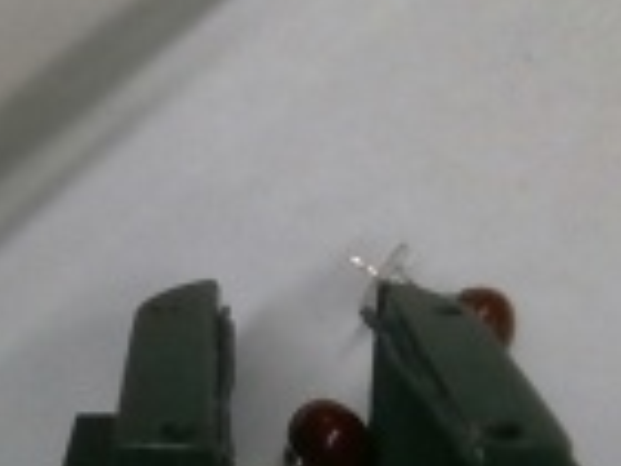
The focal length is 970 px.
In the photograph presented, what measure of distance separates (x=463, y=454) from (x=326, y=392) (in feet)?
0.138

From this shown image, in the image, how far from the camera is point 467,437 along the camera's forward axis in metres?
0.073

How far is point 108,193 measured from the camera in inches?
4.92

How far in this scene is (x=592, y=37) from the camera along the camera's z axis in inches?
5.79

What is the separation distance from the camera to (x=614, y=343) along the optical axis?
4.83 inches

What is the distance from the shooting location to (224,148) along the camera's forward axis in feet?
0.428

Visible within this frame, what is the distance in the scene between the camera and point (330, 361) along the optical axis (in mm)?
117

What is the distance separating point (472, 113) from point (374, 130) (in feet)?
0.046

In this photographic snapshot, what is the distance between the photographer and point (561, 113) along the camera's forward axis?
0.139 m

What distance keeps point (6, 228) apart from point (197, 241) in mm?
25

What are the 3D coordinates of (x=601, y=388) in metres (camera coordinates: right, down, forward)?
(0.034, 0.019, 0.120)

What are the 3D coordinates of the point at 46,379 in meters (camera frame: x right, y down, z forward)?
(-0.032, 0.017, 0.111)

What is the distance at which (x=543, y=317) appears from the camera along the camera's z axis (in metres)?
0.123

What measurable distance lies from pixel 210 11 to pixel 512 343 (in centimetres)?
6.4

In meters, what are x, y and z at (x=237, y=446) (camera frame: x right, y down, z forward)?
(-0.008, 0.023, 0.104)

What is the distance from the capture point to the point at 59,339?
11.4 cm
